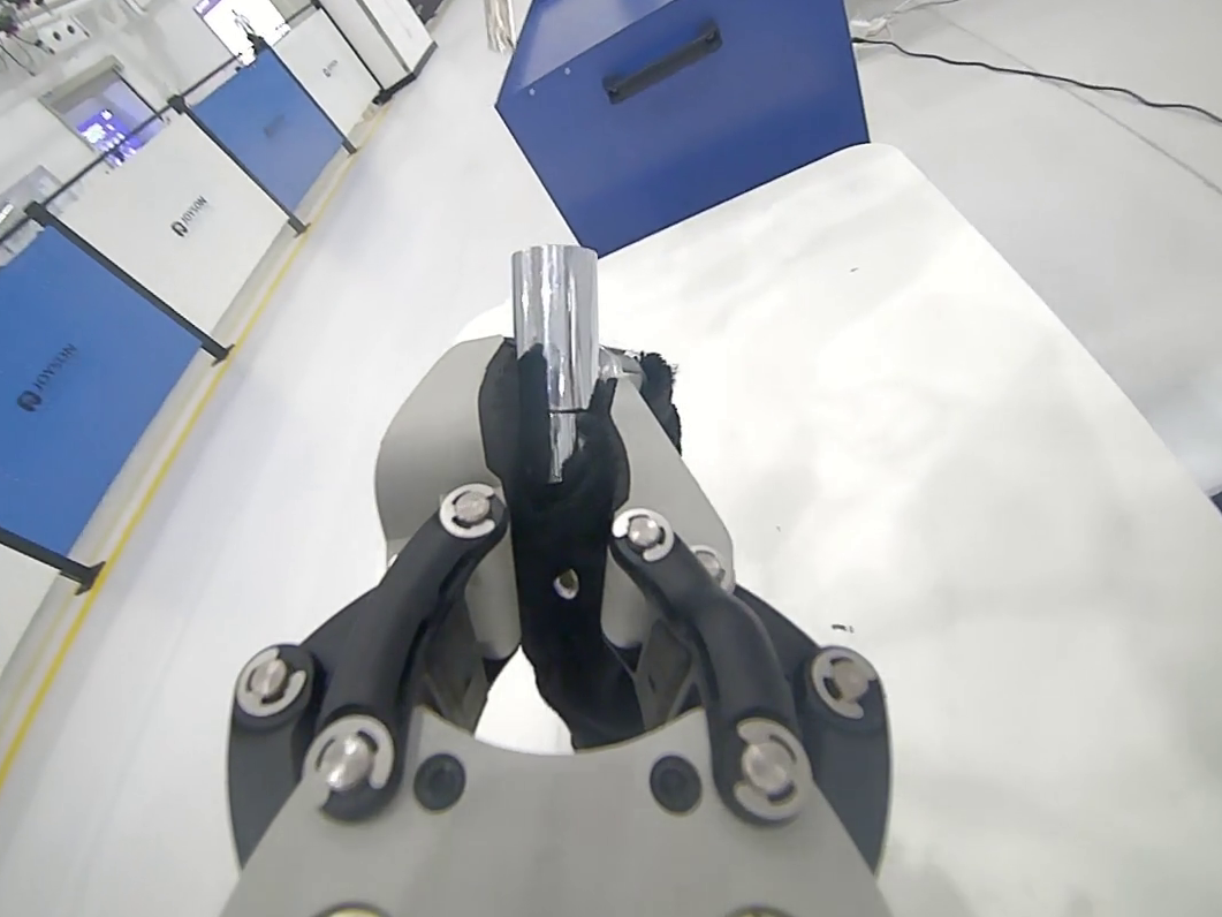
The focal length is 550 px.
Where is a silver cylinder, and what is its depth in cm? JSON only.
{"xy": [551, 343], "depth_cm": 12.0}
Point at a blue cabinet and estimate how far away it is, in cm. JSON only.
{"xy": [689, 98], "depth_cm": 66.3}
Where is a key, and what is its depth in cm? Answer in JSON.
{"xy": [500, 5], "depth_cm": 14.0}
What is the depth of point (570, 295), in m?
0.123
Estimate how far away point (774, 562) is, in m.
0.379
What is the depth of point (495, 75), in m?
4.238
